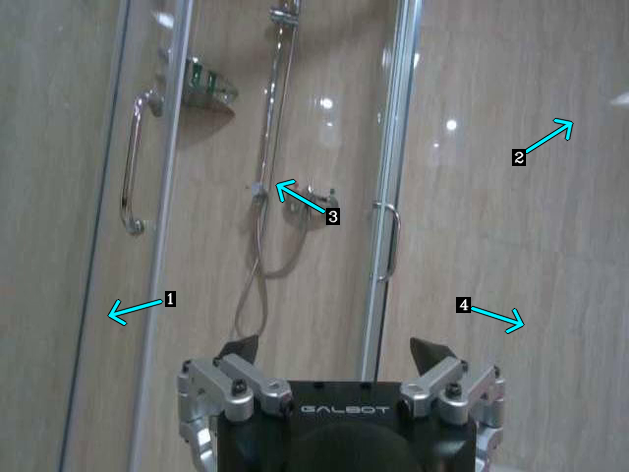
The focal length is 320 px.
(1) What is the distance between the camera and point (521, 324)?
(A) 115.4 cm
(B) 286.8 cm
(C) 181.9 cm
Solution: (A)
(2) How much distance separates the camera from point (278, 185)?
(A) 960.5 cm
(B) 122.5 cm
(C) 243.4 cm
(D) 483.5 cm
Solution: (B)
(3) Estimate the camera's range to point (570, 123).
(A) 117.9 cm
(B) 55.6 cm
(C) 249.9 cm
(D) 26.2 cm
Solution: (A)
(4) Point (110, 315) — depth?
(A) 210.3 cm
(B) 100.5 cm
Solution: (B)
